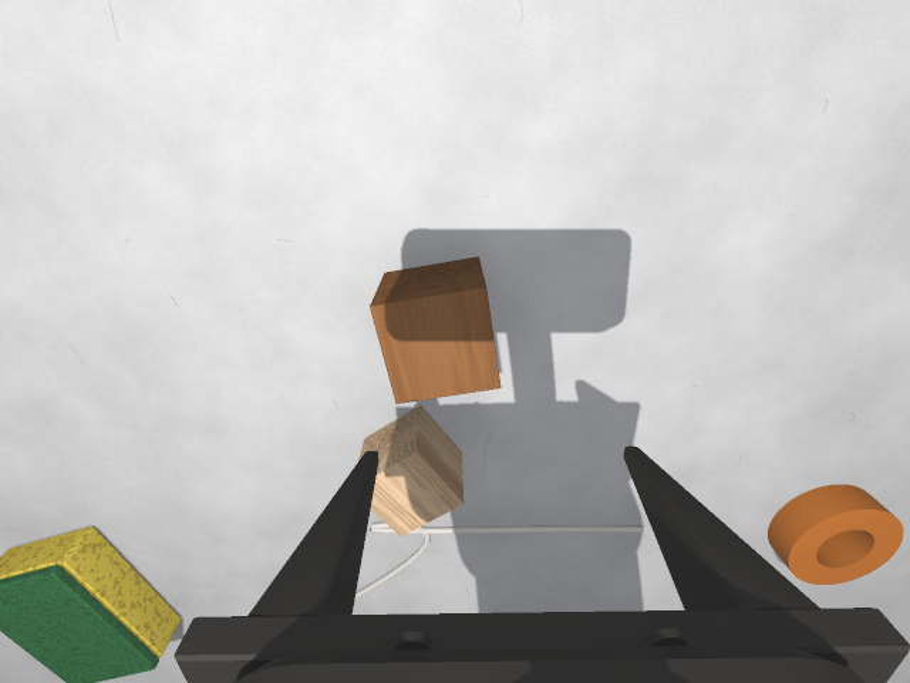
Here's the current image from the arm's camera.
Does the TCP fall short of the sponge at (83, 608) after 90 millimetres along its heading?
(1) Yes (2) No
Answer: 2
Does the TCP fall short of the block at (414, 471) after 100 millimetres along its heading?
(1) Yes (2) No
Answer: 2
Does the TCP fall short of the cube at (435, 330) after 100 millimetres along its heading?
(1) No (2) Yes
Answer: 1
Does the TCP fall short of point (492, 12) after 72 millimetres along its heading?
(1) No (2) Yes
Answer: 2
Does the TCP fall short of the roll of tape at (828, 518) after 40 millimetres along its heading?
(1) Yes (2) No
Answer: 1
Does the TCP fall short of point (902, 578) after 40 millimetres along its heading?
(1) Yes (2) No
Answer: 1
